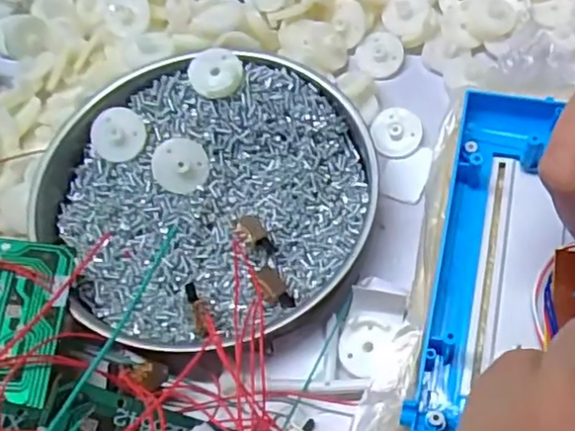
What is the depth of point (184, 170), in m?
0.263
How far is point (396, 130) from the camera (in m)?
0.280
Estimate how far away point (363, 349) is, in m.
0.236
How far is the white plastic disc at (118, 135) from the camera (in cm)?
27.0
